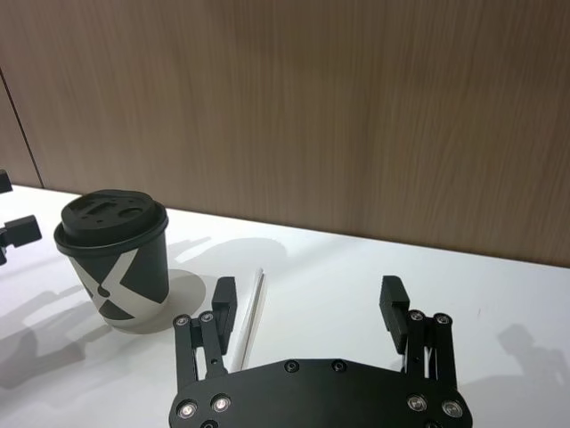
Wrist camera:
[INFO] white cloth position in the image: not found
[INFO] depth of the straw (inches): 13
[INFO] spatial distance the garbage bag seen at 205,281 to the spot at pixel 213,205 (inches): can't see any garbage bag
